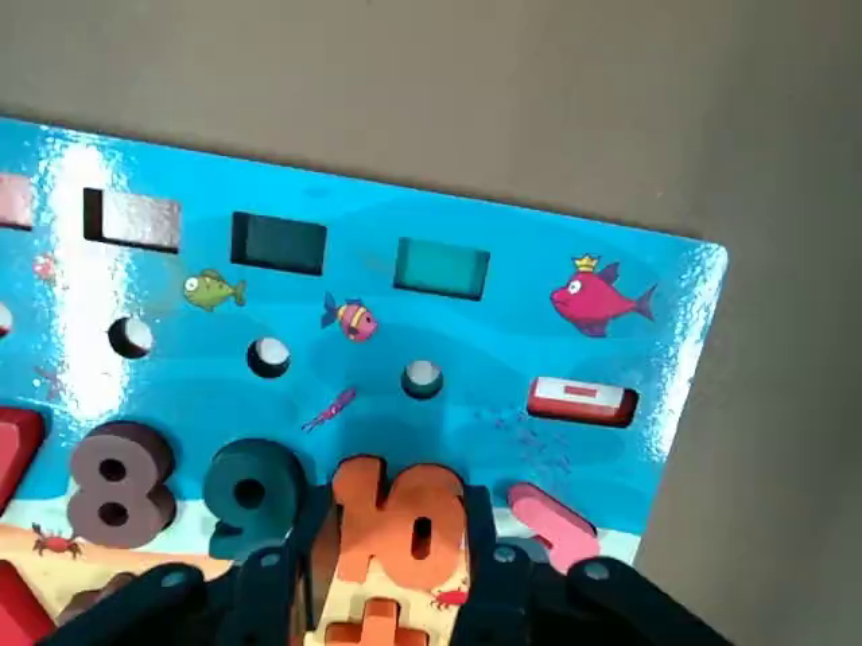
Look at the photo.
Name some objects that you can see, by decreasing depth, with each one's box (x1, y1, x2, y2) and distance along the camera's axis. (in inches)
pink puzzle piece: [508, 483, 599, 573], 6.5 in
dark green number nine: [203, 439, 306, 560], 6.5 in
brown number eight: [67, 421, 176, 548], 6.3 in
blue puzzle board: [0, 118, 727, 536], 6.0 in
red puzzle piece: [0, 408, 44, 514], 6.0 in
pink puzzle piece: [0, 172, 32, 229], 5.6 in

